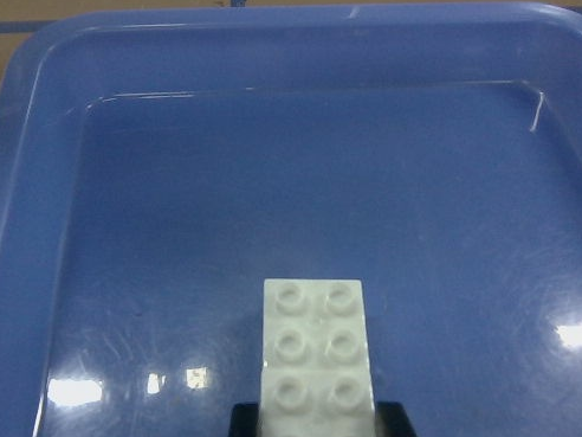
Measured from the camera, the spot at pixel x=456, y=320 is 19.6 cm away.
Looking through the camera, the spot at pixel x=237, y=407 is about 15.1 cm away.
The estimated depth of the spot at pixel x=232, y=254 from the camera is 20.9 cm.
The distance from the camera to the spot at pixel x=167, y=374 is 17.8 cm.
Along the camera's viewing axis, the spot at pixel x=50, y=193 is 20.9 cm out.
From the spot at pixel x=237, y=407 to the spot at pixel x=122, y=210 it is 10.2 cm.
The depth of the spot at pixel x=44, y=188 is 20.4 cm.
